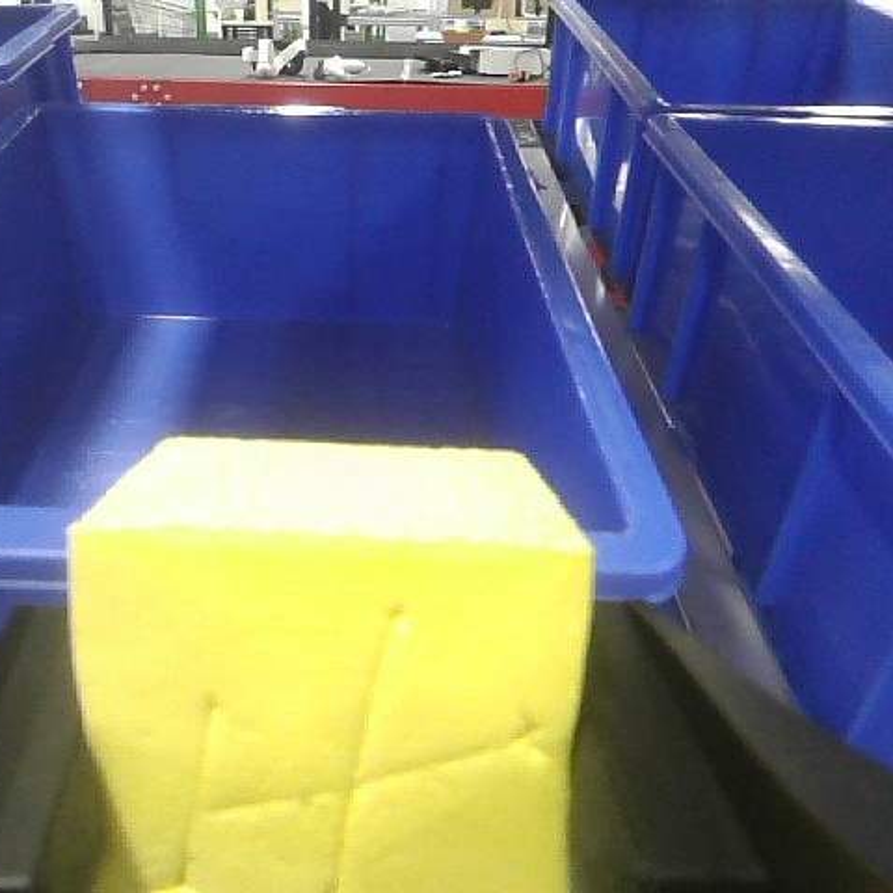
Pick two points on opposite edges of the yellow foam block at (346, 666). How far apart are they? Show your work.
True span ≈ 4.7 cm
Opposite edges: (77, 666), (581, 666)
Span in pixels = 581 − 77 = 504 px
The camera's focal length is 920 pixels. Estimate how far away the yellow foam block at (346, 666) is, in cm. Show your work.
Depth = focal length × true span / span in pixels = 920 × 4.7 / 504 = 8.6 cm
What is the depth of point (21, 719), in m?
0.09
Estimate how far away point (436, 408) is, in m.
0.65
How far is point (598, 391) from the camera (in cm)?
37.2
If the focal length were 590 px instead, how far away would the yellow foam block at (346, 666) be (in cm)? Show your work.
Depth = focal length × true span / span in pixels = 590 × 4.7 / 504 = 5.5 cm
